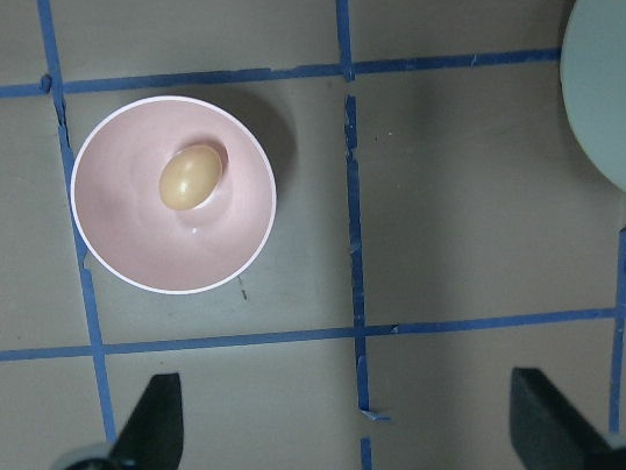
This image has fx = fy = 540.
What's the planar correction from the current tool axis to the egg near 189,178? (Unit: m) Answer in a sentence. It's 0.103 m to the left and 0.038 m up in the gripper's frame.
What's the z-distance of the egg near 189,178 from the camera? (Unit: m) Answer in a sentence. The z-distance from the camera to the egg near 189,178 is 0.429 m.
